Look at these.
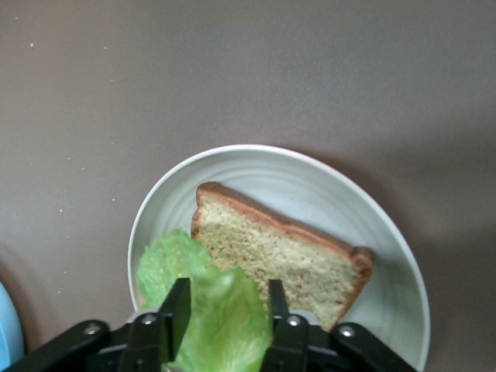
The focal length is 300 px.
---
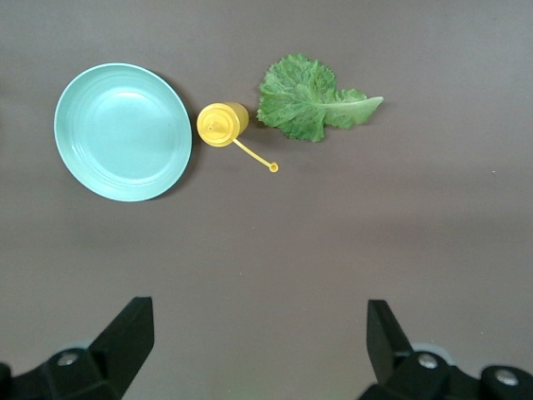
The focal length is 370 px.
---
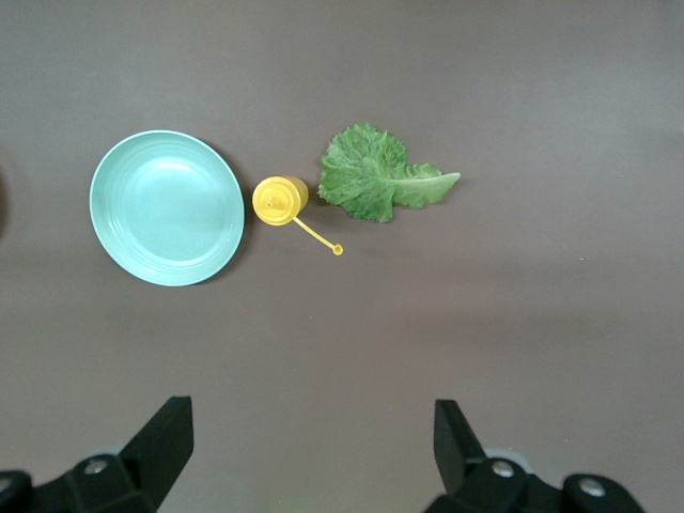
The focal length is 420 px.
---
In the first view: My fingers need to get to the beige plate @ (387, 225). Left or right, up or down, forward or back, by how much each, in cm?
About 8.1 cm to the right, 4.2 cm up and 0.8 cm back.
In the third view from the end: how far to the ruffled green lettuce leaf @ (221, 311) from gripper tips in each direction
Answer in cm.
It's 0.4 cm to the left, 0.1 cm down and 1.3 cm back.
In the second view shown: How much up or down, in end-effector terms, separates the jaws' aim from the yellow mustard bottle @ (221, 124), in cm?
Jog 8.6 cm up.
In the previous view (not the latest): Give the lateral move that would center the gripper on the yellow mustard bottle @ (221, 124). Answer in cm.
Around 5.8 cm to the left.
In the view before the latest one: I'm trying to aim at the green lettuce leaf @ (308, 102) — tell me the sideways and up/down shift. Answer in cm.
Jog 4.4 cm to the right and 12.0 cm up.
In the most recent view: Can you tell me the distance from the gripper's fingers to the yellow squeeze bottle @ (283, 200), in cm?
26.7 cm from the fingertips.
